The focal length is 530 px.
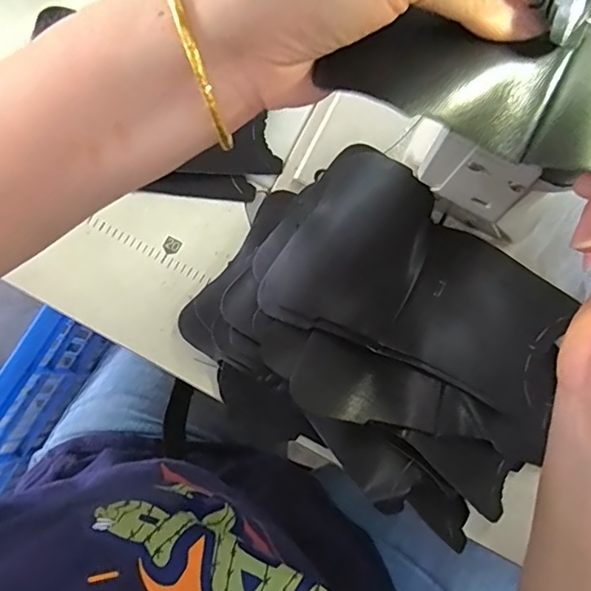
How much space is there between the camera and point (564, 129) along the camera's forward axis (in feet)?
0.569

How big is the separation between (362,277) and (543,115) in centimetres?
14.9

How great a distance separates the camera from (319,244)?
32.2 cm

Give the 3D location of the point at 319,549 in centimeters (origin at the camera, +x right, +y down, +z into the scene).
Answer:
(1.7, 18.1, 38.5)

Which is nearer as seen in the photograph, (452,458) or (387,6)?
(387,6)

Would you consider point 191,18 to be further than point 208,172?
No

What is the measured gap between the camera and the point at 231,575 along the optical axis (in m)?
0.216

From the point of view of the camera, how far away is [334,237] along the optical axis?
0.321m

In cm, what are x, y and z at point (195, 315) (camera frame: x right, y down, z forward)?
(-6.5, 1.3, 35.0)

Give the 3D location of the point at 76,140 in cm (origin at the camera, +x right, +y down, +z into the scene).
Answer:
(-7.9, -5.6, 19.4)

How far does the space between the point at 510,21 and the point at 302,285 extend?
182 mm

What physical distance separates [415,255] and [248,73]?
0.169 m

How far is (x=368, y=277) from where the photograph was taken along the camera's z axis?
0.311m

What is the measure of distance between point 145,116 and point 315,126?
194mm

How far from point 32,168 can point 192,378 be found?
0.592ft

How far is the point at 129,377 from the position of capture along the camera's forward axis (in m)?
0.496

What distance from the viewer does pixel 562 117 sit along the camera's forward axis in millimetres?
174

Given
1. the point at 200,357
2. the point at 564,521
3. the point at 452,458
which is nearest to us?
the point at 564,521

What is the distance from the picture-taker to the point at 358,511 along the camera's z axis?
0.470 meters

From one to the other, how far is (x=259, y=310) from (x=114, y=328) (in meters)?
0.108

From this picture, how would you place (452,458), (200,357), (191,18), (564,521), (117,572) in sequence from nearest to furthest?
(191,18)
(117,572)
(564,521)
(452,458)
(200,357)

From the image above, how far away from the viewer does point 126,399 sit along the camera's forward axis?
487 mm

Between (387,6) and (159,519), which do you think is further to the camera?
(159,519)
